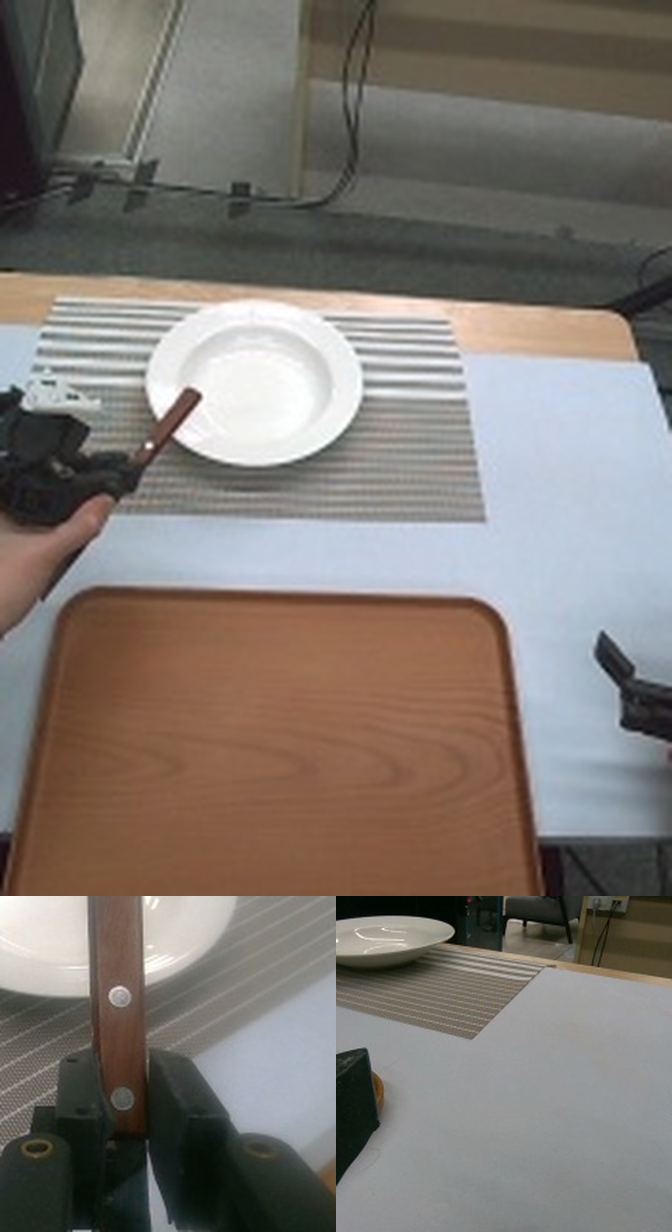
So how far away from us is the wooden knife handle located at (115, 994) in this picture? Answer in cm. 10.1 cm.
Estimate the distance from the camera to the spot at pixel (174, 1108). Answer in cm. 8.4 cm.
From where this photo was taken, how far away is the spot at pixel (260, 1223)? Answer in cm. 6.3 cm.
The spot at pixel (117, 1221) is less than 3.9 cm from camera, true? No.
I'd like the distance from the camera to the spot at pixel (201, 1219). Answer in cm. 8.4 cm.
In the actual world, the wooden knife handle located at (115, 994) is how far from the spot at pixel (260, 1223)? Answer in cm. 6.1 cm.
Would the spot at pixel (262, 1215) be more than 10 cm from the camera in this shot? No.
